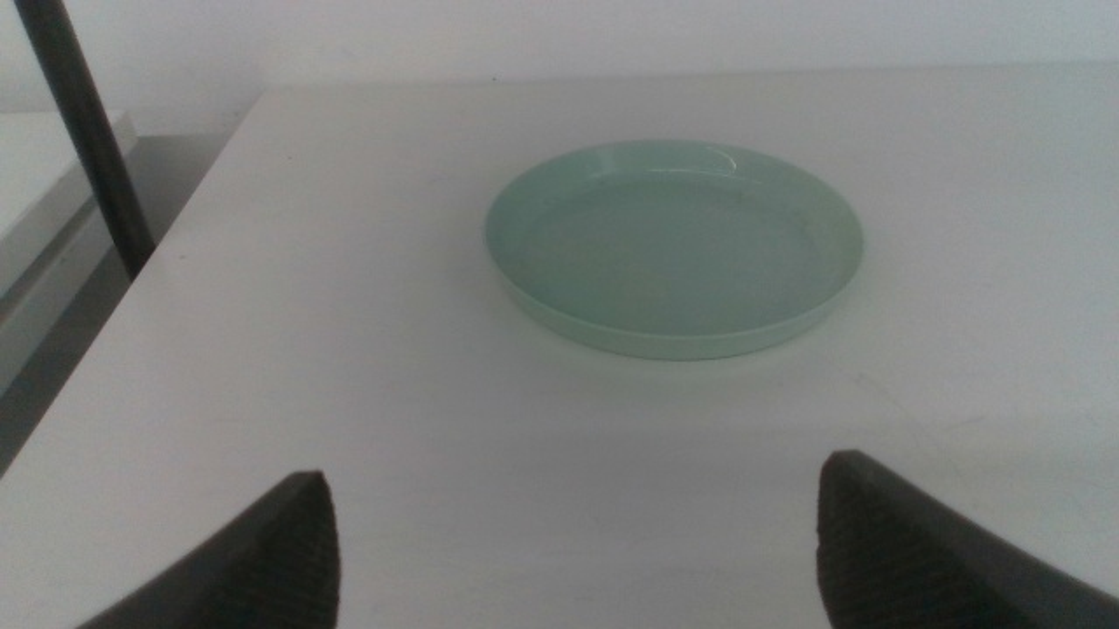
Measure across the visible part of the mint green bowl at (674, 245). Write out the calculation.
True size ≈ 18.4 cm
Edge pixels: (488, 249), (861, 249)
Apparent size = 861 - 488 = 373 px
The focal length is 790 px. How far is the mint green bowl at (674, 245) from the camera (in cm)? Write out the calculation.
Depth = focal length · true size / apparent size = 790 · 18.4 / 373 = 39.0 cm
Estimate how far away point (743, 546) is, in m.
0.27
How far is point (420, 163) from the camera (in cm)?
50.5
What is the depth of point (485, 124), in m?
0.55
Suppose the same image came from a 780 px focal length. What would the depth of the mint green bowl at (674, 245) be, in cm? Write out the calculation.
Depth = focal length · true size / apparent size = 780 · 18.4 / 373 = 38.5 cm
